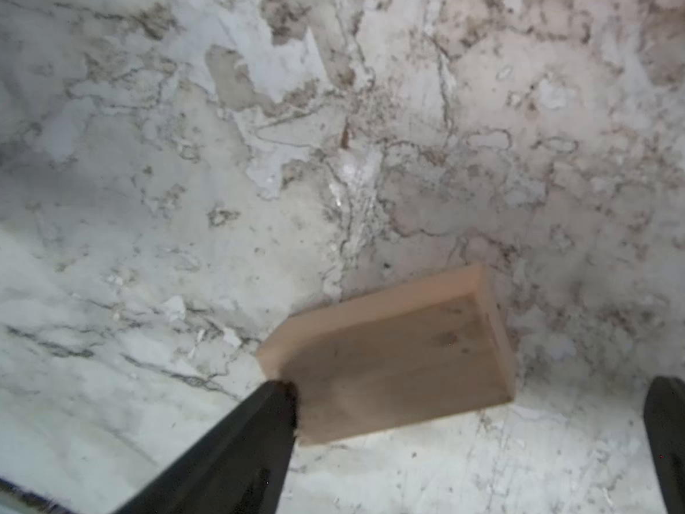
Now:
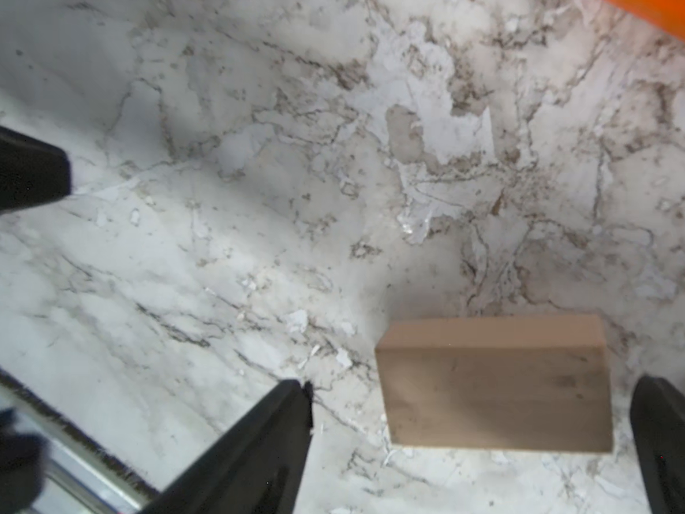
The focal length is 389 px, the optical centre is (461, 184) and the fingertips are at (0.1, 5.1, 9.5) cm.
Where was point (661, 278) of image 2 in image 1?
[528, 180]
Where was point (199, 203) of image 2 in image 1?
[39, 202]
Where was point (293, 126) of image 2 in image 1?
[113, 94]
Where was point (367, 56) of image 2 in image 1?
out of view
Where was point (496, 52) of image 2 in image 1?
out of view
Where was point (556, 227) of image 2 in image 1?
[410, 148]
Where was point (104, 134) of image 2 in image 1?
out of view
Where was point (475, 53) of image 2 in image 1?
out of view
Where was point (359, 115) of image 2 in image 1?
[178, 66]
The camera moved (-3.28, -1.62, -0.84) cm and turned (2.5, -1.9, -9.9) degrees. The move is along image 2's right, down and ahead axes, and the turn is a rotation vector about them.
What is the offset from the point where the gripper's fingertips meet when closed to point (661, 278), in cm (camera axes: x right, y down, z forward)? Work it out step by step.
In image 1: (528, 180)
Lens distortion: small
Without the rotation = (528, 180) rotated by (-2.5, 1.9, 9.9) degrees = (540, 210)
Disparity in x = 540 − 661 = -121 px
Pixels from centre = 540 − 461 = 79 px
Depth = (focal length × move right − pixels from centre × move ahead) / disparity = (389 × (-3.28) − 79 × (-0.84)) / (-121) = (-1275.92 − (-66.36)) / (-121) = -1209.56 / (-121) = 10.0 cm
Right of the camera ≈ 5.1 cm
Down from the camera ≈ 2.2 cm
Offset = (right, down, depth) − fingertips = (5.1, 2.2, 10.0) − (0.1, 5.1, 9.5) = (5.0, -2.9, 0.5) cm
Between the fingers? no
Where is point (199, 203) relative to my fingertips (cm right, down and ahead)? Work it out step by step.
In image 1: (39, 202)
Lens distortion: small
Without the rotation = (39, 202) rotated by (-2.5, 1.9, 9.9) degrees = (68, 149)
Disparity in x = 68 − 199 = -131 px
Pixels from centre = 68 − 461 = -393 px
Depth = (focal length × move right − pixels from centre × move ahead) / disparity = (389 × (-3.28) − (-393) × (-0.84)) / (-131) = (-1275.92 − 330.12) / (-131) = -1606.04 / (-131) = 12.3 cm
Right of the camera = (x − centre x) × depth / focal length = (199 − 461) × 12.3 / 389 = -8.3 cm
Down from the camera = (y − centre y) × depth / focal length = (203 − 184) × 12.3 / 389 = 0.6 cm
Offset = (right, down, depth) − fingertips = (-8.3, 0.6, 12.3) − (0.1, 5.1, 9.5) = (-8.4, -4.5, 2.8) cm
Between the fingers? no
